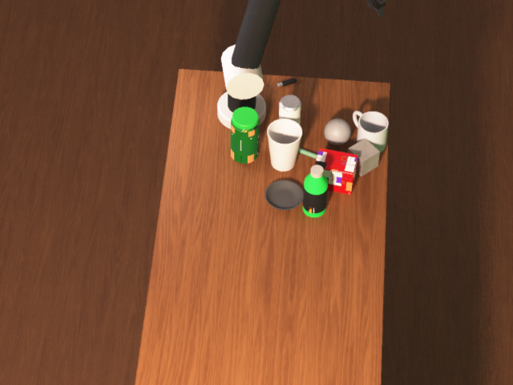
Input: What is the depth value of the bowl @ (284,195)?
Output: 4.17 m.
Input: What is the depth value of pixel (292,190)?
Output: 4.18 m.
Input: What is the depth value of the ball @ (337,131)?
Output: 4.24 m.
